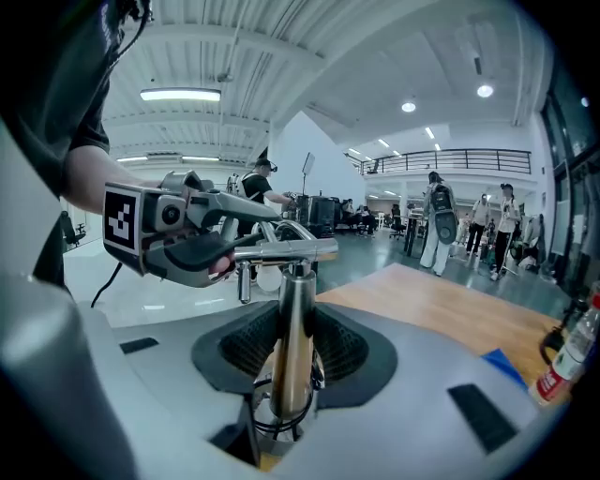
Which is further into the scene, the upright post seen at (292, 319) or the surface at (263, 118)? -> The surface at (263, 118)
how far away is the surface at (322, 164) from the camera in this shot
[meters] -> Approximately 3.645 meters
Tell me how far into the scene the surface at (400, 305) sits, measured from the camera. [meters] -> Approximately 0.382 meters
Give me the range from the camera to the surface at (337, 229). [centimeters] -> Approximately 455.6 centimeters
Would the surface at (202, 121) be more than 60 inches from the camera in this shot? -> Yes
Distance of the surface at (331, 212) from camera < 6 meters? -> Yes
